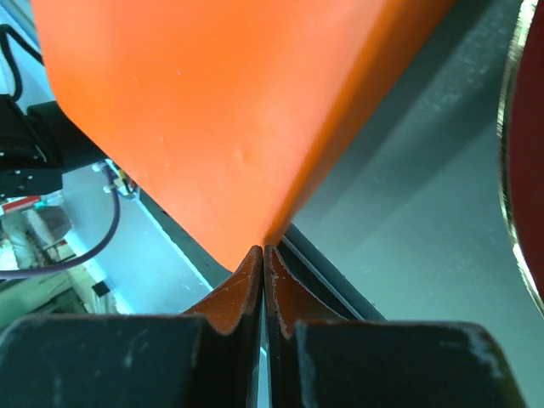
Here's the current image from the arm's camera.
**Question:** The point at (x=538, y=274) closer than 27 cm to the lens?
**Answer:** yep

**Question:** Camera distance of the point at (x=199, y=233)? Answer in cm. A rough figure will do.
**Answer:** 18 cm

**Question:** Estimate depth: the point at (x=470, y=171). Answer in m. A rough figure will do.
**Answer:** 0.14 m

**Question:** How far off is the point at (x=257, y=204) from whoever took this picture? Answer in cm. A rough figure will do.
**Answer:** 14 cm

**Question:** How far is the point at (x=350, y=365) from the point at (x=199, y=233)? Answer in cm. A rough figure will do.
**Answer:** 16 cm

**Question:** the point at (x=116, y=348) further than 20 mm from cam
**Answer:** yep

